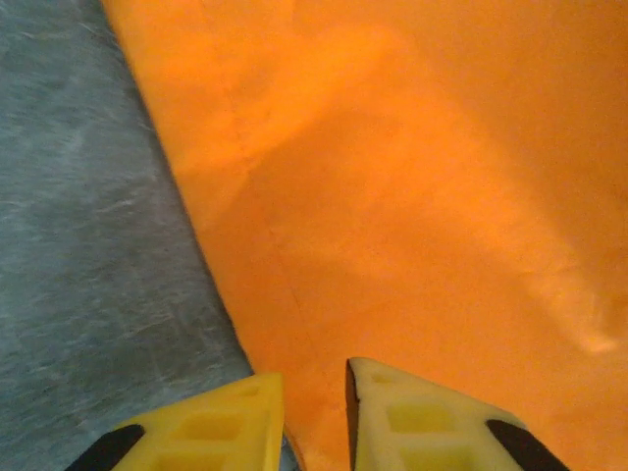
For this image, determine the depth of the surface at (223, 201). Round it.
The camera is 4 inches from the surface at (223, 201).
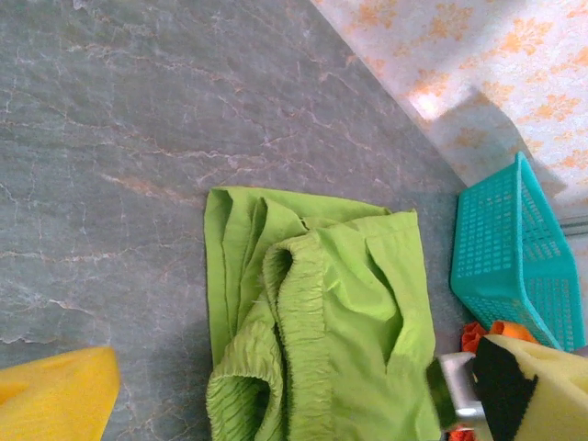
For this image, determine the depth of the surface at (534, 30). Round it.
The camera is 17 inches from the surface at (534, 30).
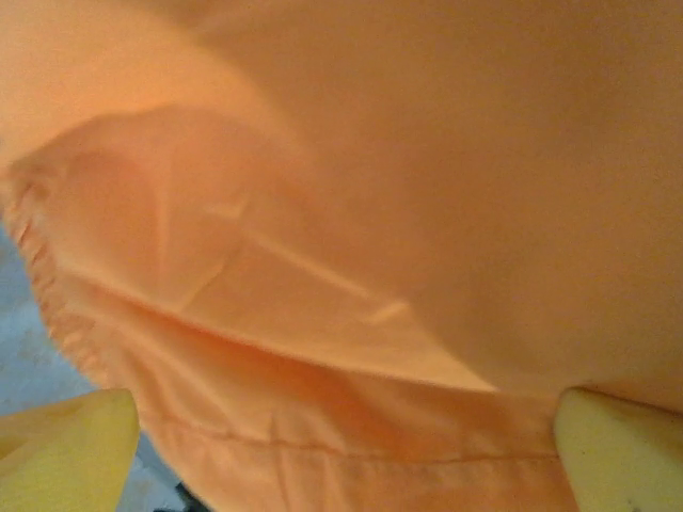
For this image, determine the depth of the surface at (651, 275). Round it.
The camera is 3 inches from the surface at (651, 275).
